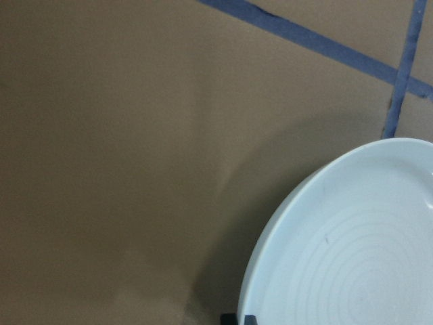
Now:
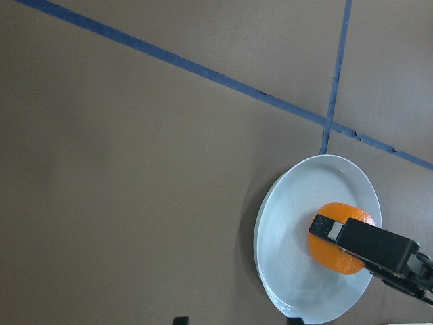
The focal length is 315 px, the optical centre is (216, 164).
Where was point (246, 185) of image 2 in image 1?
[227, 204]
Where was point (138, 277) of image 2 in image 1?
out of view
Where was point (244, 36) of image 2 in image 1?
out of view
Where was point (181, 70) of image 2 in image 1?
out of view
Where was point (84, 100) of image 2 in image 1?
out of view
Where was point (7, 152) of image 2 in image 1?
out of view
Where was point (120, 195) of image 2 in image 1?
out of view
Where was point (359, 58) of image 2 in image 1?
out of view
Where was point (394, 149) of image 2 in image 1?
out of view
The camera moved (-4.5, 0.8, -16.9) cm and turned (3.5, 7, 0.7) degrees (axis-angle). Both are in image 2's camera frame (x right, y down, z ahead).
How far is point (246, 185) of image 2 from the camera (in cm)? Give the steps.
Same point in image 1: (227, 204)
Lens distortion: small
Corrected for the turn = (227, 204) rotated by (-3.5, -7, -0.7) degrees = (189, 224)
Parallax in x = 189 - 246 = -57 px
Pixels from centre = 189 - 216 = -27 px
Depth = (focal length * move right - pixels from centre * move ahead) / parallax = (315 * (-4.5) - (-27) * (-16.9)) / (-57) = (-1417.5 - 456.3) / (-57) = -1873.8 / (-57) = 32.9 cm
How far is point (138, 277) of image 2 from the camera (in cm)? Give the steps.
Same point in image 1: out of view, so can't triangulate
Estimated depth ~ 27.7 cm
